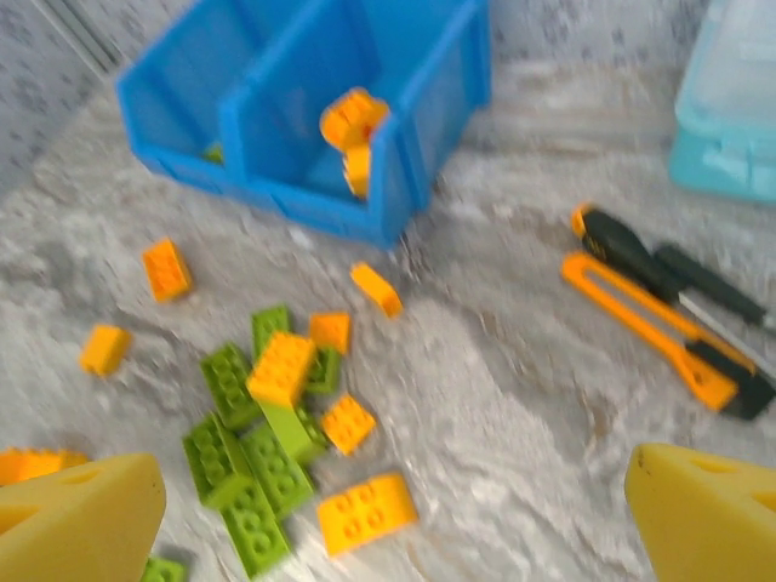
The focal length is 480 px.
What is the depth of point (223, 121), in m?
0.390
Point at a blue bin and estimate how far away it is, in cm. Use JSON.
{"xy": [400, 181], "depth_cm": 36.9}
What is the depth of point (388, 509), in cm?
29.7
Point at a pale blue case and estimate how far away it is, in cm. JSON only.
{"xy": [740, 109], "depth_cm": 29.8}
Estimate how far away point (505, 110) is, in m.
0.464
